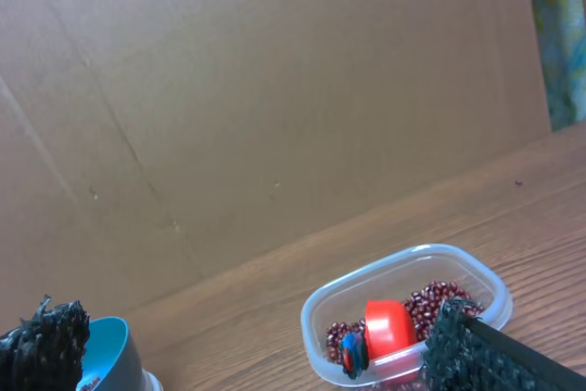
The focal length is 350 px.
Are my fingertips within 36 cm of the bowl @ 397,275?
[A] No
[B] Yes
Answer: [B] Yes
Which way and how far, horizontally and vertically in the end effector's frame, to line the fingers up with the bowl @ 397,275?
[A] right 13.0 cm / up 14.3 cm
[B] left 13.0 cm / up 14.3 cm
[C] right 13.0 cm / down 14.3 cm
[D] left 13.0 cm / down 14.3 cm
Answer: [C] right 13.0 cm / down 14.3 cm
